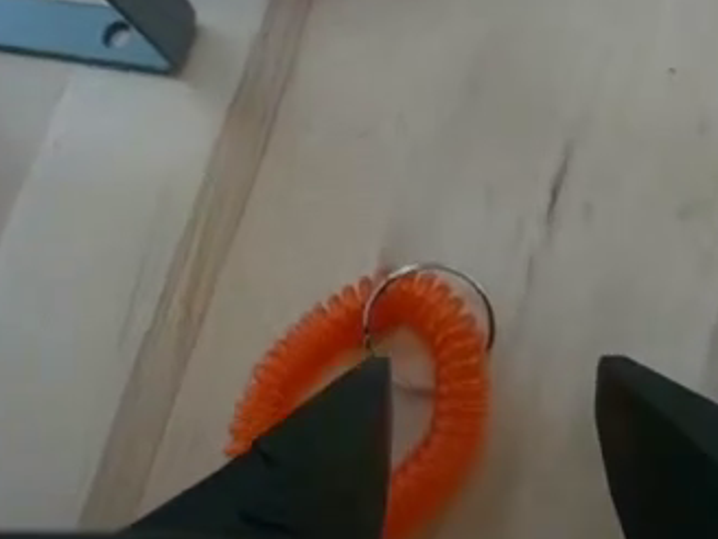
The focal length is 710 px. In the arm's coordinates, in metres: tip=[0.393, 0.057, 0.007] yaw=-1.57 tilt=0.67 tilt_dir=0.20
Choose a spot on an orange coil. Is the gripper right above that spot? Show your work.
Orange coil: at (419, 307)
Going straight down, the gripper lands at: (507, 397)
Gap right in the image: about -0.015 m
Gap up in the image: about 0.016 m
Image right, in the arm's axes = (cos(yaw), sin(yaw)) = (cos(-1.57), sin(-1.57)) = (0.001, -1.000)
Image up, in the arm's axes = (-sin(yaw), cos(yaw)) = (1.000, 0.001)
Move = gap right * image right + gap up * image up = -0.015 * (0.001, -1.000) + 0.016 * (1.000, 0.001) = (0.016, 0.015) m
Target = tip + move = (0.393, 0.057) + (0.016, 0.015) = (0.409, 0.072) m
Distance to move = sqrt(0.016^2 + 0.015^2) = 0.022 m
Lined up (within 0.02 m)? 0.022 >= 0.02, so no
